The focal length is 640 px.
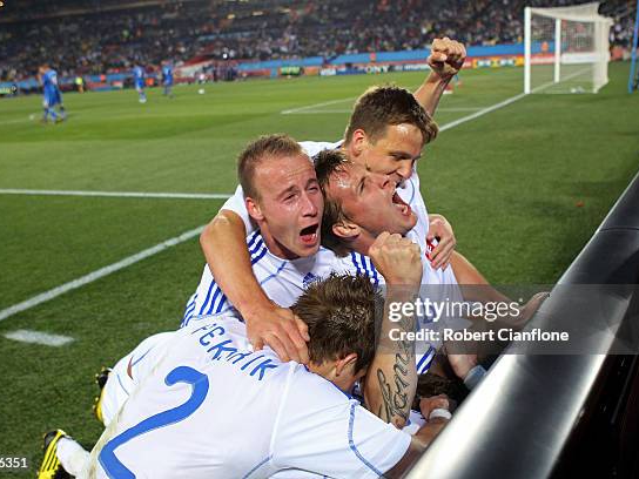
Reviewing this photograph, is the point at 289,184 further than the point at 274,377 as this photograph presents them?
Yes

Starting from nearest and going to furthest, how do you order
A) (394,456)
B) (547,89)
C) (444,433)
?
(444,433) → (394,456) → (547,89)

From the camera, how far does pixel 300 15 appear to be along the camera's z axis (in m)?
59.3

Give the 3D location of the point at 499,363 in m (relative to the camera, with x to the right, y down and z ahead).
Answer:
(0.34, 0.23, 1.20)

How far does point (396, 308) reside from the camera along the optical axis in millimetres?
1971

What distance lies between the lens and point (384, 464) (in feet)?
5.42

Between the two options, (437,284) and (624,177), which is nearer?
(437,284)

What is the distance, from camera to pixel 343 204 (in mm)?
2650

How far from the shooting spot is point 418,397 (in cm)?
278

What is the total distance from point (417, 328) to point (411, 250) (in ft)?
1.56

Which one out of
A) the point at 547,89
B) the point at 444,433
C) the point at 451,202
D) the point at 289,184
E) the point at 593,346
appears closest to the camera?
the point at 444,433

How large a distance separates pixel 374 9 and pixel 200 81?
18219 millimetres

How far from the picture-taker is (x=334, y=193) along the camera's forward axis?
2.65 m

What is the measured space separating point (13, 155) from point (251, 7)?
52119mm

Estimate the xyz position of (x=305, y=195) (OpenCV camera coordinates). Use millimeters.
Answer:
(-52, -169, 2449)

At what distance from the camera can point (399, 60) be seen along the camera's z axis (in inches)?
1674

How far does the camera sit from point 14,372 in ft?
12.2

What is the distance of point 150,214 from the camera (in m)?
7.53

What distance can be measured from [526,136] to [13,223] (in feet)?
27.1

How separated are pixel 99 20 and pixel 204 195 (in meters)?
62.6

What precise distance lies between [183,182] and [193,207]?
171 centimetres

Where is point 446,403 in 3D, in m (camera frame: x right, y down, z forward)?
(0.52, 0.67, 2.62)

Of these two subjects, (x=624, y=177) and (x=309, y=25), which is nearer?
(x=624, y=177)
